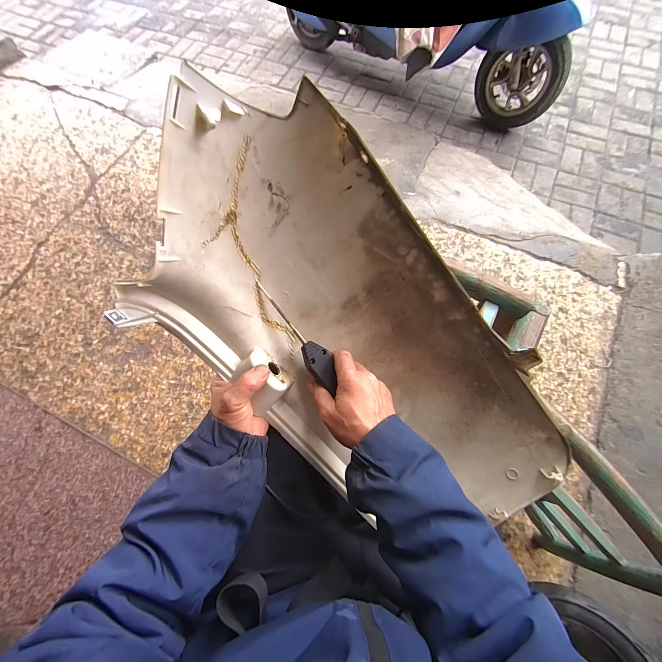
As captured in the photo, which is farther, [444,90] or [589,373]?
[444,90]

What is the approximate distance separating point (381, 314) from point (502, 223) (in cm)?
108.1

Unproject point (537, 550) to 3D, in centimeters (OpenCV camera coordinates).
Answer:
(56.5, 59.9, 76.8)

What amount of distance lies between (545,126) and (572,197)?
50.2 centimetres

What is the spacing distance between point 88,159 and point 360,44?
1.532 meters

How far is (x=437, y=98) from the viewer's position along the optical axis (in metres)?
1.719

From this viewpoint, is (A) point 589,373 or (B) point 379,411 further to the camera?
(A) point 589,373

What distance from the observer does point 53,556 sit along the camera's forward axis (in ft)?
2.555

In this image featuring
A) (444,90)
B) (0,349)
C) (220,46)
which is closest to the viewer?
(0,349)

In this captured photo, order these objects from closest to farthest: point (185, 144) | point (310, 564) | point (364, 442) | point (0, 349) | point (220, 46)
point (185, 144), point (364, 442), point (310, 564), point (0, 349), point (220, 46)

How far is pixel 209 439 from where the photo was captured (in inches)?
12.47

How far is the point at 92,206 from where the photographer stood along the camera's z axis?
1246 mm

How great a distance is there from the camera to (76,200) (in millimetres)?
1271

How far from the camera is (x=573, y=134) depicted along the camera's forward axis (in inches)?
62.10

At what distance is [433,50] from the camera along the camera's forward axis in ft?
4.185

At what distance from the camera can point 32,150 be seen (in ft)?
4.586

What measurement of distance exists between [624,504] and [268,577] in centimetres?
58.5

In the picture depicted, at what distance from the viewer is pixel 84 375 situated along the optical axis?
0.964m

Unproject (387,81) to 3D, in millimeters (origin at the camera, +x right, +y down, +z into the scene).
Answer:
(349, -1527, 1773)

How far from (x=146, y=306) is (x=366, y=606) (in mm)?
356

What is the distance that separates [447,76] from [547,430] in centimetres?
219.9

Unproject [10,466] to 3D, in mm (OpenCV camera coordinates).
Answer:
(-968, 411, 865)

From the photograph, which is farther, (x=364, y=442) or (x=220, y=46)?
(x=220, y=46)
